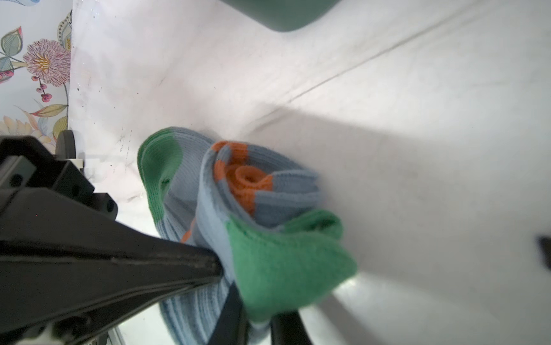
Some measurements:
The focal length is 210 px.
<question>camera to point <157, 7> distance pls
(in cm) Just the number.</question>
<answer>17</answer>
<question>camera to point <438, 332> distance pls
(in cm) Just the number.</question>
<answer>8</answer>
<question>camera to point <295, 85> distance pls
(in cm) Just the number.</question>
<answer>9</answer>
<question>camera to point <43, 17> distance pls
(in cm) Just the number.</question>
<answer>40</answer>
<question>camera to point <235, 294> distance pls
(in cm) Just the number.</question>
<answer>8</answer>
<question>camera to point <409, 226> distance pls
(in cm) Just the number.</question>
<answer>8</answer>
